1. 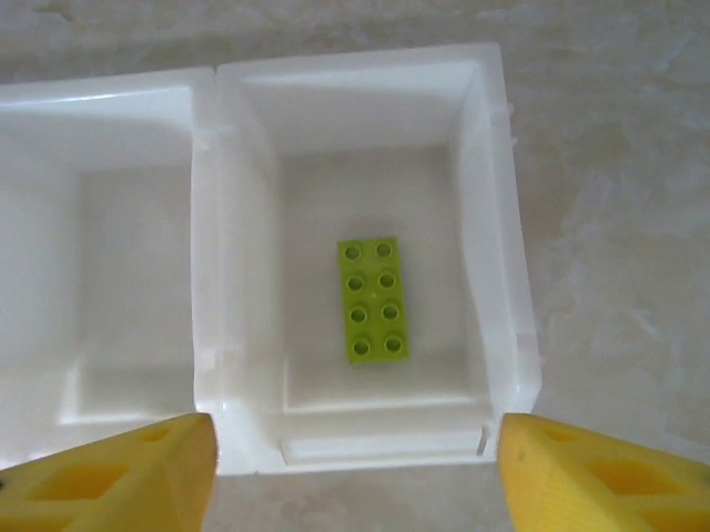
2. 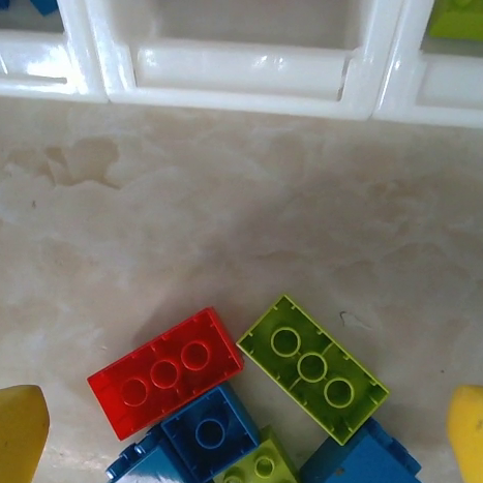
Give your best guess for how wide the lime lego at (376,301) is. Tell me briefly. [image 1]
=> Maybe 0.030 m.
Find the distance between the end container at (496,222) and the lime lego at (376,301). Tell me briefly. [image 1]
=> Looks like 0.076 m.
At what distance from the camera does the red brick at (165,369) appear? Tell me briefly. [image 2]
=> 0.184 m from the camera.
